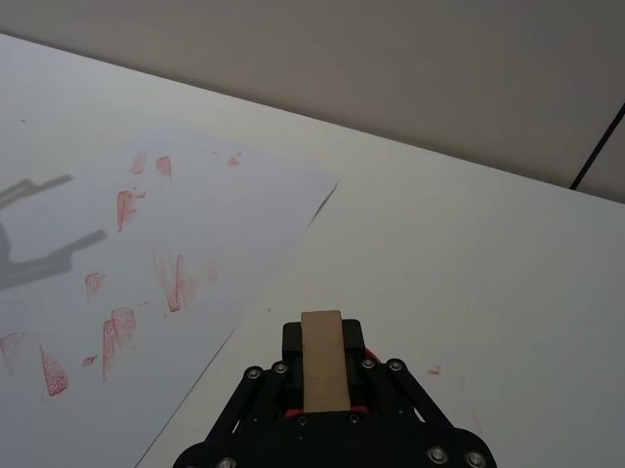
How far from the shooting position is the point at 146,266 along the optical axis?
27.0 cm

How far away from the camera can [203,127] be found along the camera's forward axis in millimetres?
379

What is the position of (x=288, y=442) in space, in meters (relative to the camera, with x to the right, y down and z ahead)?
(-0.007, 0.056, 0.102)

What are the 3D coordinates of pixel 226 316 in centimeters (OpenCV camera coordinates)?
(-5.5, 5.2, 24.4)

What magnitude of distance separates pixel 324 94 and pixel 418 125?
0.320 feet

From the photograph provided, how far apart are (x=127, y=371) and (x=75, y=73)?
40.0 centimetres

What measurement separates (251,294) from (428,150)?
211 millimetres

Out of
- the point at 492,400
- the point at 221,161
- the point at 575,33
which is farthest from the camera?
the point at 221,161

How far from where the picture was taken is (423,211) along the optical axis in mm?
300

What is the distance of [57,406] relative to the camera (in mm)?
210

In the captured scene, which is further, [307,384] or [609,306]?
[609,306]

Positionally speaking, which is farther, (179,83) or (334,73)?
(179,83)

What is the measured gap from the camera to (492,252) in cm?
27.3

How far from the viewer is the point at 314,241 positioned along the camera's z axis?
0.282 meters

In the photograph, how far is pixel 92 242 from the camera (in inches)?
11.18

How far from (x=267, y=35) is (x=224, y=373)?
0.312 meters

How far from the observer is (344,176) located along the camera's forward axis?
12.88 inches
